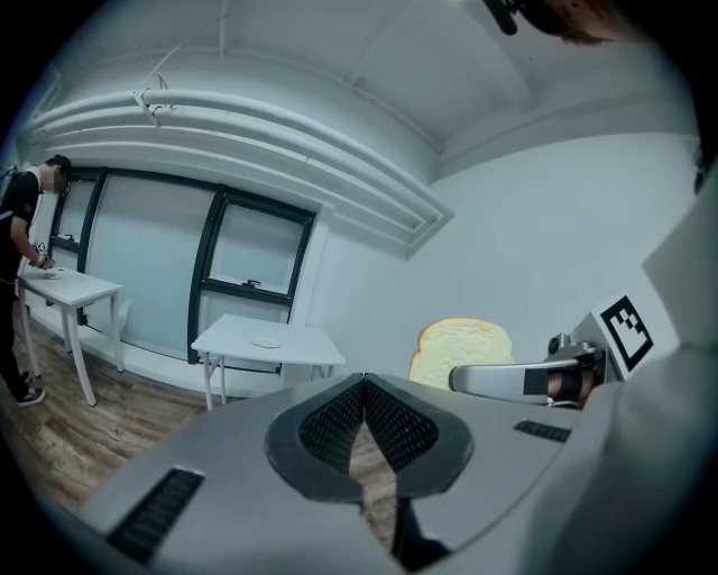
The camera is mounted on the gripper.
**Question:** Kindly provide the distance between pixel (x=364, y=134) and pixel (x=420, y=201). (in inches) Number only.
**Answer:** 29.6

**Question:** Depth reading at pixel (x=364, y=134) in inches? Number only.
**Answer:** 44.1

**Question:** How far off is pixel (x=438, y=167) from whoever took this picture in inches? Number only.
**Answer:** 54.9

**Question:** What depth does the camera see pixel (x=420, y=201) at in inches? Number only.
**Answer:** 47.1

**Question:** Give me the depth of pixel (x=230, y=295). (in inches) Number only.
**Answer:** 48.3

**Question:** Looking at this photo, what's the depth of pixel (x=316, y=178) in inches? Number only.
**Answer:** 44.0

